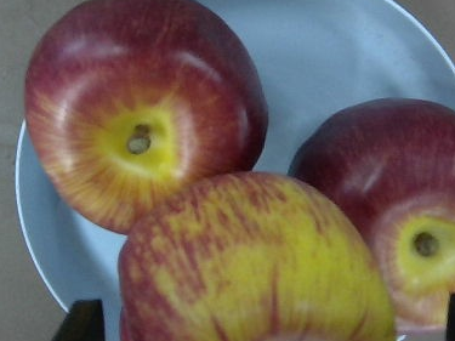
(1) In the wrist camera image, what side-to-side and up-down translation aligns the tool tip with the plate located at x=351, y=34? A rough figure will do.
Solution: right by 1 inch / up by 3 inches
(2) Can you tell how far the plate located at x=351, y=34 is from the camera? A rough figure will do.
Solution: about 8 inches
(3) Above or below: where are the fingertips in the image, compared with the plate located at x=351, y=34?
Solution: below
